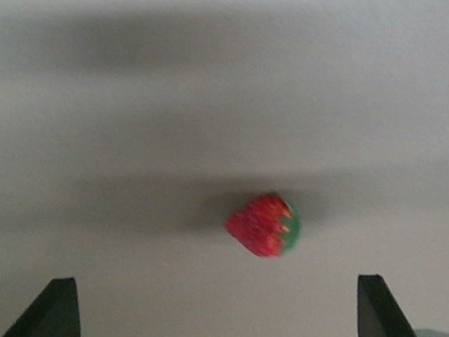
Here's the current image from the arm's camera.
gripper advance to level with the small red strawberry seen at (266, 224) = 9 cm
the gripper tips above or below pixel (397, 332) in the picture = above
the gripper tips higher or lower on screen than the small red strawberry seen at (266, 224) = lower
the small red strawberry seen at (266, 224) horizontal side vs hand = right
